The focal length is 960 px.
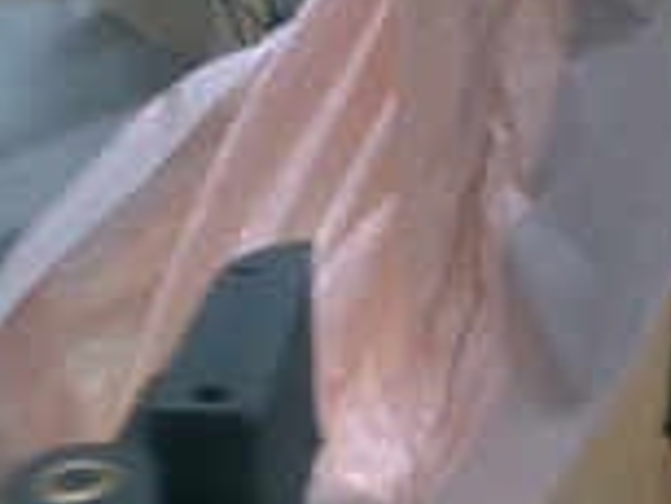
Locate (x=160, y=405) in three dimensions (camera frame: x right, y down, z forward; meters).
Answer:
(-0.014, 0.012, 0.076)

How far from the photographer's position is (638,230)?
95mm

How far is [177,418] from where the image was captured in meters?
0.07

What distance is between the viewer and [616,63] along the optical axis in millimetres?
93

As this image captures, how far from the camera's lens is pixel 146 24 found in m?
2.04

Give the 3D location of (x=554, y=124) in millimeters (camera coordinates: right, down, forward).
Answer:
(23, -13, 99)

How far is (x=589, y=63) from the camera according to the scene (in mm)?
95

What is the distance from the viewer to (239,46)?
5.879 feet

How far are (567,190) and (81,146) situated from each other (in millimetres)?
1715

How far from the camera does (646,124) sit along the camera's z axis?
0.305ft

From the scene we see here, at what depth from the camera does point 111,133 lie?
1.77 metres

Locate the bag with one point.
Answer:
(458,177)
